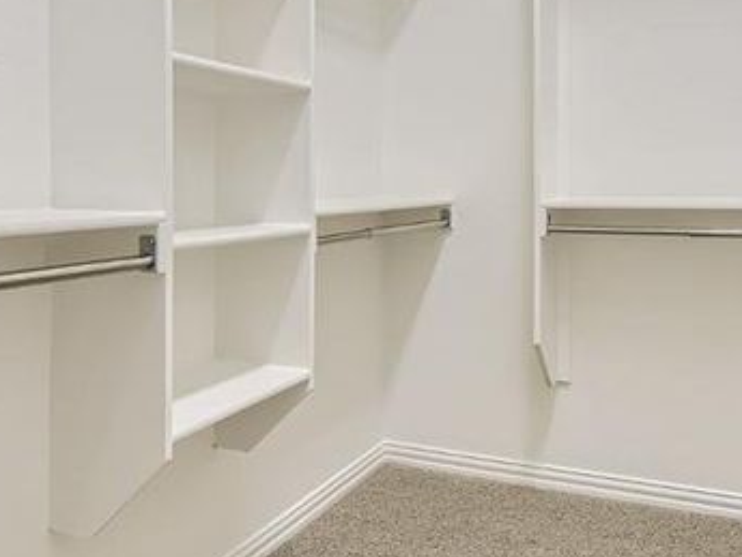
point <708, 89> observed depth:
310.5 centimetres
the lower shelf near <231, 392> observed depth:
223.1 centimetres
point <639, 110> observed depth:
319.2 centimetres
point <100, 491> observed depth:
199.8 centimetres
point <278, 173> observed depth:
240.4 centimetres
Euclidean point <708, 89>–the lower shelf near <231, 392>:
183.3 centimetres
